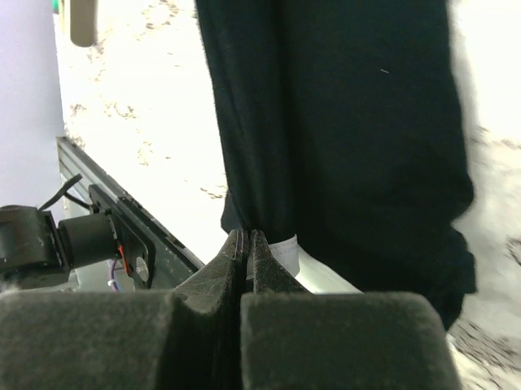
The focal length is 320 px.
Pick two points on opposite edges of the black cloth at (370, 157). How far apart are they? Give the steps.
Real span ~ 10.1 cm
Endpoints: (226, 174), (464, 146)
Span in the image = sqrt((464 - 226)**2 + (174 - 146)**2) = 240 px
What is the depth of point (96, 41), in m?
0.371
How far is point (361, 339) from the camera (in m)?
0.031
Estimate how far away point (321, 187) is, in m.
0.174
